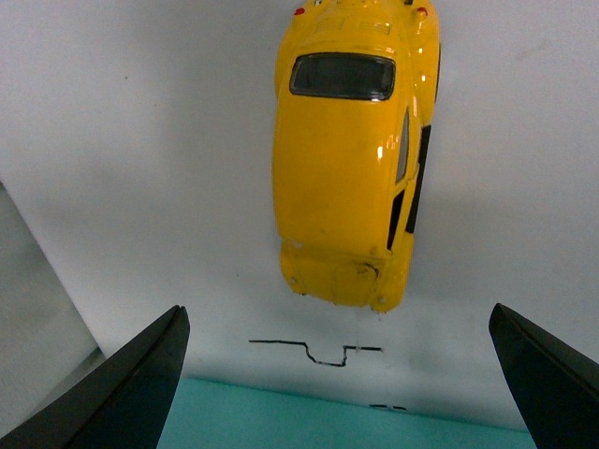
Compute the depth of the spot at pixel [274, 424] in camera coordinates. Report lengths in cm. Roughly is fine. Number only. 20
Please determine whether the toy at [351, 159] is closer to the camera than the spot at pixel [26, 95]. Yes.
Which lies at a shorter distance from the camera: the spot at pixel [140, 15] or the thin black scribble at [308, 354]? spot at pixel [140, 15]
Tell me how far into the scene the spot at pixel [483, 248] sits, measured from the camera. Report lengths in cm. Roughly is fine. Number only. 14
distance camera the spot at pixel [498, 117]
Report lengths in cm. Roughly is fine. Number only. 12
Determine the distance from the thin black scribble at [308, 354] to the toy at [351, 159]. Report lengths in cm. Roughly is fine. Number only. 13
